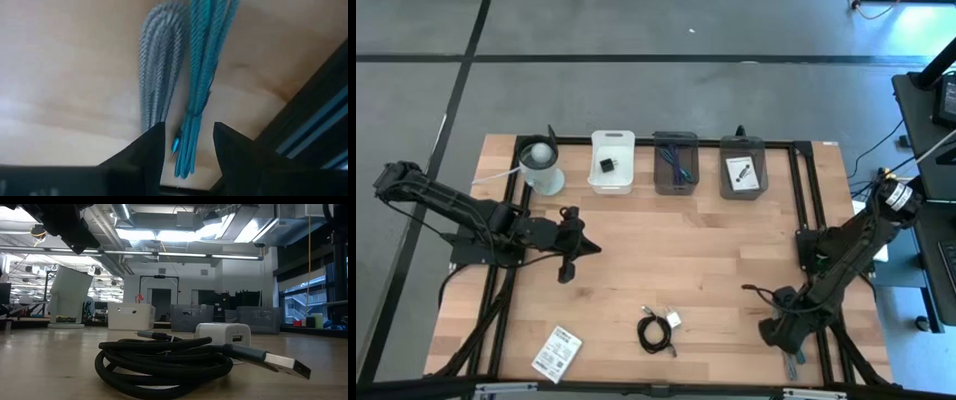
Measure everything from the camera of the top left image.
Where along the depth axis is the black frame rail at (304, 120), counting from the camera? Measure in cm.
12.6 centimetres
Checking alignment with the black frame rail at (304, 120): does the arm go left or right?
right
